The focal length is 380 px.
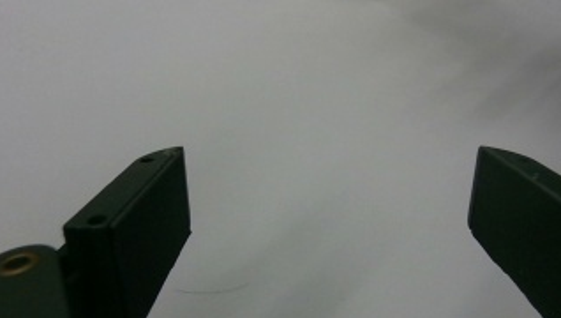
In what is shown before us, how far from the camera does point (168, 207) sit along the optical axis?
8.6 cm

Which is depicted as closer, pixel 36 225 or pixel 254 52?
pixel 36 225

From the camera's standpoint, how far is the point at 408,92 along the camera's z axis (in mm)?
265

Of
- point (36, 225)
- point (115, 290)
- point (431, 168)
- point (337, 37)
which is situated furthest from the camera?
point (337, 37)

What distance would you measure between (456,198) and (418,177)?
0.02 m

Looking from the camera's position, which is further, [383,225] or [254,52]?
[254,52]

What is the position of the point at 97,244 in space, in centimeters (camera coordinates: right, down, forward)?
(-3.0, 1.4, 6.6)

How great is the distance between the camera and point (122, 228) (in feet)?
0.23

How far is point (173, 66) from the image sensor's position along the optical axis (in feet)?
0.83

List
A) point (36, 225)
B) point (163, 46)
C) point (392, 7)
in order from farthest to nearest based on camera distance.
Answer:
point (392, 7)
point (163, 46)
point (36, 225)

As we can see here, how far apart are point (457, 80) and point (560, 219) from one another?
0.23m

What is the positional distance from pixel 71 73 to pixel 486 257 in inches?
10.24

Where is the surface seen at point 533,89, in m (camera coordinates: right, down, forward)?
(0.198, -0.054, 0.286)

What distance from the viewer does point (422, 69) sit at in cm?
28.3

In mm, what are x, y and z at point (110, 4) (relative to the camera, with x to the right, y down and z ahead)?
(-126, -114, 284)

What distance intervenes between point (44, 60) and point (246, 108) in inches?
5.06

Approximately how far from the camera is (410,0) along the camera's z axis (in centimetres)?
34.3

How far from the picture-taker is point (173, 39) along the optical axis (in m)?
0.27

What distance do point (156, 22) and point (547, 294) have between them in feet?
0.92

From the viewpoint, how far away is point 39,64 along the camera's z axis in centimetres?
23.9

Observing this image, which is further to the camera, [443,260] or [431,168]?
[431,168]

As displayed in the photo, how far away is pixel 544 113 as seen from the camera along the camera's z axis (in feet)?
0.88

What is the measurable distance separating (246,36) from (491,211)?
9.01 inches
